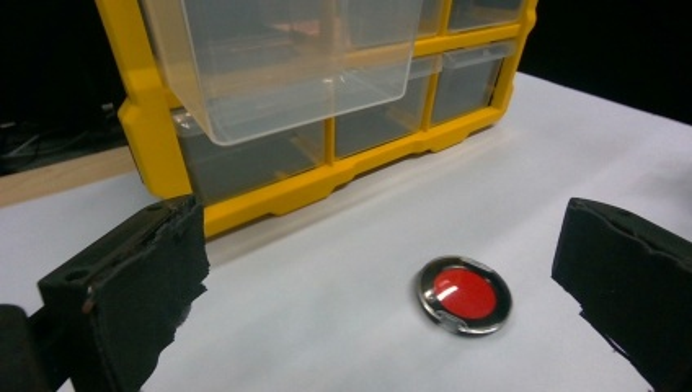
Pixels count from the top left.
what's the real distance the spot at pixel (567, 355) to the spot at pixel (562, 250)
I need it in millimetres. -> 179mm
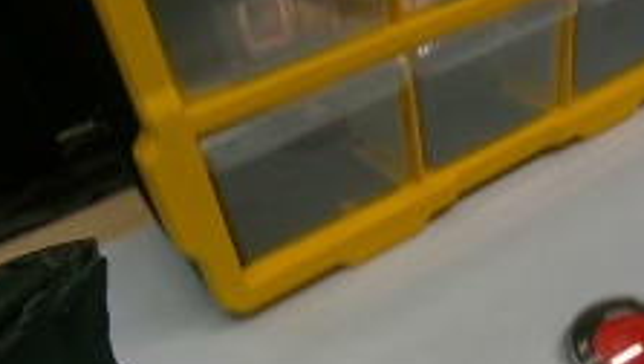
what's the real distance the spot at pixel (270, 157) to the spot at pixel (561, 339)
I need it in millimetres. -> 164mm
